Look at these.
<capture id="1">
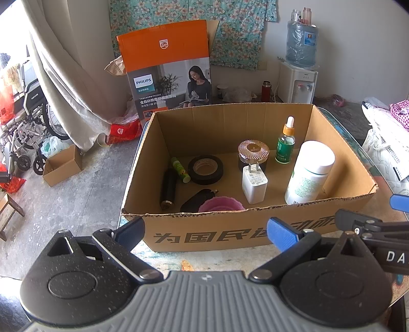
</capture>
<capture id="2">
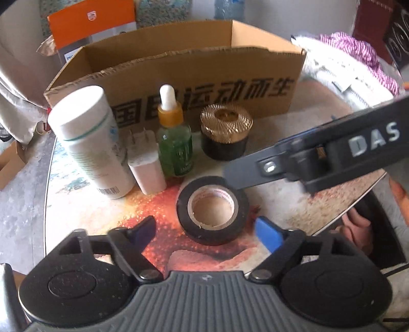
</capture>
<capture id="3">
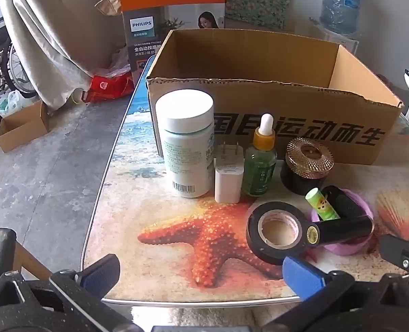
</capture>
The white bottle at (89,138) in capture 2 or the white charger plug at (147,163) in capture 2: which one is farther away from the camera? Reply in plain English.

From the camera's viewpoint, the farther of the white bottle at (89,138) in capture 2 and the white charger plug at (147,163) in capture 2 is the white charger plug.

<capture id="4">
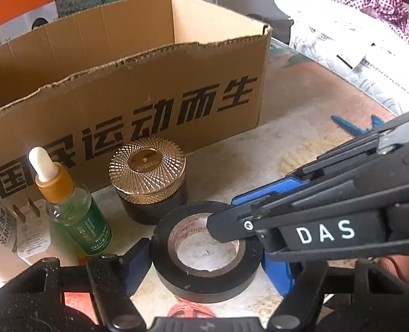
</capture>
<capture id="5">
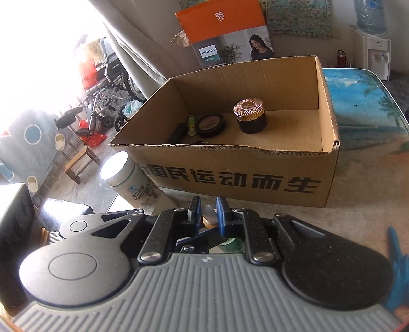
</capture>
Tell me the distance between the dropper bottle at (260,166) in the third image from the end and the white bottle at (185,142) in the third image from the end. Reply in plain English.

Between the dropper bottle at (260,166) in the third image from the end and the white bottle at (185,142) in the third image from the end, the distance is 82 mm.

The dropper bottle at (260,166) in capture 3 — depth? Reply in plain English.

From where the picture was taken, the dropper bottle at (260,166) in capture 3 is about 256 mm away.

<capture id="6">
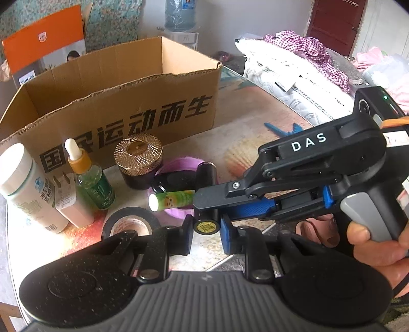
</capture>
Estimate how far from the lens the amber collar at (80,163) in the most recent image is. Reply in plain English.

Looking through the camera, the amber collar at (80,163) in the most recent image is about 152 mm away.

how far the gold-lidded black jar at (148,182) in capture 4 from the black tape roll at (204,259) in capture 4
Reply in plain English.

The 3D distance between the gold-lidded black jar at (148,182) in capture 4 and the black tape roll at (204,259) in capture 4 comes to 71 mm.

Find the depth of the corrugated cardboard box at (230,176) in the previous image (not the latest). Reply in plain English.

The depth of the corrugated cardboard box at (230,176) in the previous image (not the latest) is 226 mm.

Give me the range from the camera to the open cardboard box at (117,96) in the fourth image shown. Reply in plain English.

Measured from the camera, the open cardboard box at (117,96) in the fourth image shown is 183 mm away.

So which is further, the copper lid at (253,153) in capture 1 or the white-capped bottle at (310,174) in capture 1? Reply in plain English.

Out of the copper lid at (253,153) in capture 1 and the white-capped bottle at (310,174) in capture 1, the one further from the camera is the copper lid.

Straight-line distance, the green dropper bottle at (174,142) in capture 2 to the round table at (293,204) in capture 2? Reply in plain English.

The green dropper bottle at (174,142) in capture 2 and the round table at (293,204) in capture 2 sit about 142 mm from each other.

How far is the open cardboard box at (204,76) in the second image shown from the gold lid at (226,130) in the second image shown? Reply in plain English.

The direct distance between the open cardboard box at (204,76) in the second image shown and the gold lid at (226,130) in the second image shown works out to 65 mm.

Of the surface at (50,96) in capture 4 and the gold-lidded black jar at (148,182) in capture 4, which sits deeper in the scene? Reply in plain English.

Of the two, the surface at (50,96) in capture 4 and the gold-lidded black jar at (148,182) in capture 4, the farther is the gold-lidded black jar at (148,182) in capture 4.

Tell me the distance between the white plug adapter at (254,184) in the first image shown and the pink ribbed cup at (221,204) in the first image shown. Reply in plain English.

distance from the white plug adapter at (254,184) in the first image shown to the pink ribbed cup at (221,204) in the first image shown is roughly 63 mm

